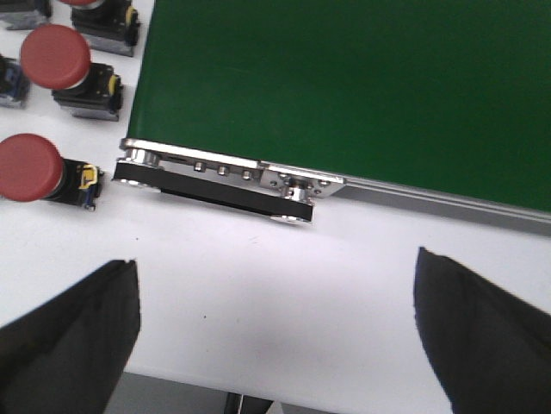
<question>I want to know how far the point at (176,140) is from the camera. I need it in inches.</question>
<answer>9.4 inches</answer>
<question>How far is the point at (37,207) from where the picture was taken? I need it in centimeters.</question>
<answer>29.6 centimeters</answer>
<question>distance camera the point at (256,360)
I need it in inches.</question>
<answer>11.5 inches</answer>
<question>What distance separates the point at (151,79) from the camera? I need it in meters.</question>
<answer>0.243 meters</answer>
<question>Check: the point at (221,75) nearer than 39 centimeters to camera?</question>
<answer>yes</answer>
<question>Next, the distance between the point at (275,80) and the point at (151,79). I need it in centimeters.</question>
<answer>7.1 centimeters</answer>
